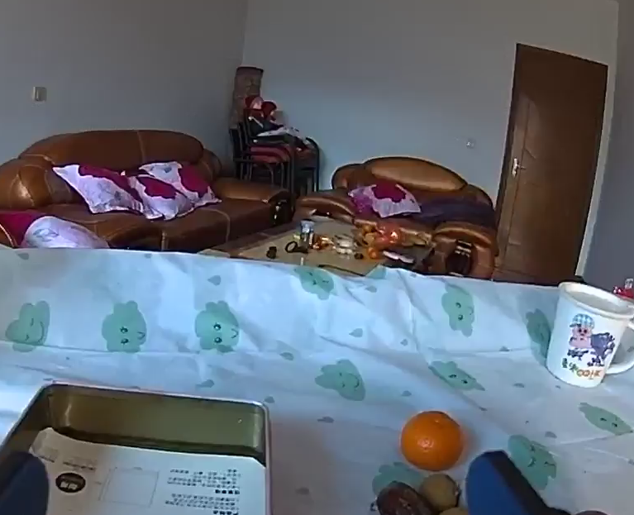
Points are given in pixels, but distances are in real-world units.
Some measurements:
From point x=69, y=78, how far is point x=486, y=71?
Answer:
343 centimeters
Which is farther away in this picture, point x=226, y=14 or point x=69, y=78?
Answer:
Point x=226, y=14
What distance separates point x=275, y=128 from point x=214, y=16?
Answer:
121 centimeters
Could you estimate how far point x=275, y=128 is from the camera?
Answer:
450 centimeters
